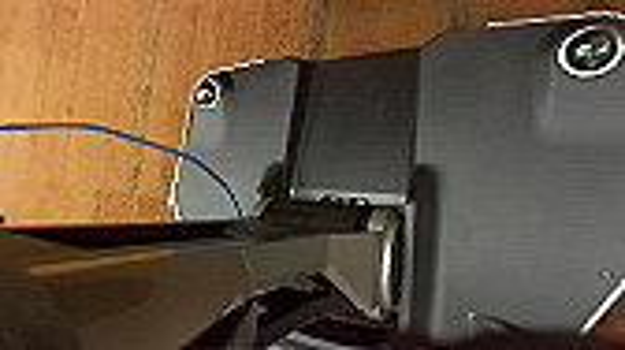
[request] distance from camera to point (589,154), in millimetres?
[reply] 345 mm
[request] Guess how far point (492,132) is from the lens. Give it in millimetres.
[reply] 383 mm
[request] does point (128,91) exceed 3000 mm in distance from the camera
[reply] No
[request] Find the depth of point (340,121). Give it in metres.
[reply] 0.518 m
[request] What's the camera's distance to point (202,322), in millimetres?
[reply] 170 mm
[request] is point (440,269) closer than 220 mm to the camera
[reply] No
